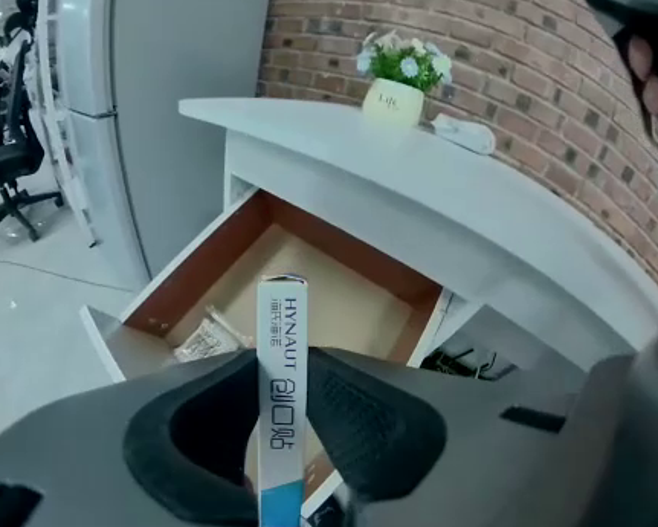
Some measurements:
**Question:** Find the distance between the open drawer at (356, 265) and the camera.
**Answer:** 37.4 cm

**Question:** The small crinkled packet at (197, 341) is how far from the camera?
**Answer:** 28.0 cm

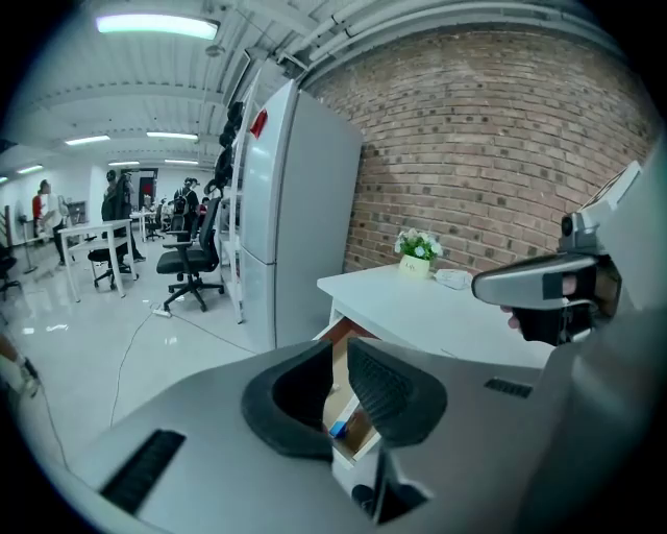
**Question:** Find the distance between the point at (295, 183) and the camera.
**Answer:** 64.9 cm

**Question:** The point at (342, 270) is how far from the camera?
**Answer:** 116.0 cm

